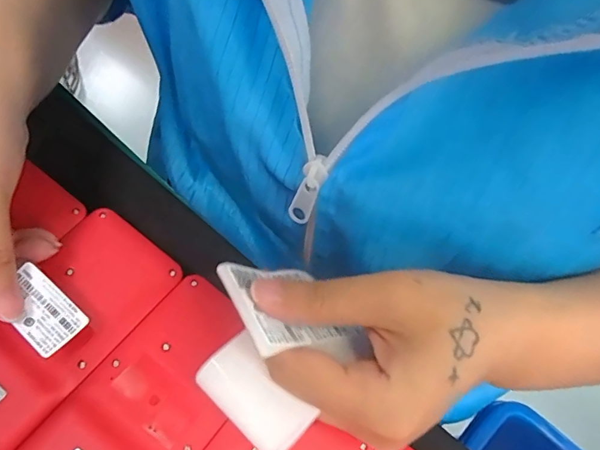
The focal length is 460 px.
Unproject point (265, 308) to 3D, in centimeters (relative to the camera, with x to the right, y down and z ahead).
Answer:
(-1.3, 3.2, 17.3)

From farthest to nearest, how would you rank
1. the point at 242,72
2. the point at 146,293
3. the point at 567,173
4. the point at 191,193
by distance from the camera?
the point at 191,193, the point at 146,293, the point at 242,72, the point at 567,173

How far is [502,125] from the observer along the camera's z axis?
6.89 inches

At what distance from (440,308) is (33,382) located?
0.573 feet

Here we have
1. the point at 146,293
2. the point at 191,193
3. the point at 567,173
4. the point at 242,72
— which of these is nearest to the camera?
the point at 567,173

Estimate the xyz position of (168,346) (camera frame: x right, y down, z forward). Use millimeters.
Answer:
(-64, 59, 212)

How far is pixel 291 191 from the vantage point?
21.3 cm

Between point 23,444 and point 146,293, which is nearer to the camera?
point 23,444

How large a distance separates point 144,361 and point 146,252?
0.06 m

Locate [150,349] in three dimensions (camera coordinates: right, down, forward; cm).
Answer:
(-7.2, 6.0, 21.0)

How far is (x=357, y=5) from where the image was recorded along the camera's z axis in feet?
0.62

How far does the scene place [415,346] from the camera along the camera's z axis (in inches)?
6.47

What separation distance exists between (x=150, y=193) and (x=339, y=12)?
0.15 m

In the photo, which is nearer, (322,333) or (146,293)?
(322,333)

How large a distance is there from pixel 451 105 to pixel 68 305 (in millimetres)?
177

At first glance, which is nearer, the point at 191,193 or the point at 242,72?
the point at 242,72

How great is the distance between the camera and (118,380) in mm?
199

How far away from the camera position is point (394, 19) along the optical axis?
185 millimetres

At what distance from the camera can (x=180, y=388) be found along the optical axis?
20.4 centimetres

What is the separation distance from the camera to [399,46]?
0.613ft

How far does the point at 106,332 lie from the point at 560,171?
19.8 centimetres

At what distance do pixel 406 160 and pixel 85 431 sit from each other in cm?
17.5

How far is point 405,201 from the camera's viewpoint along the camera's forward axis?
19.2cm
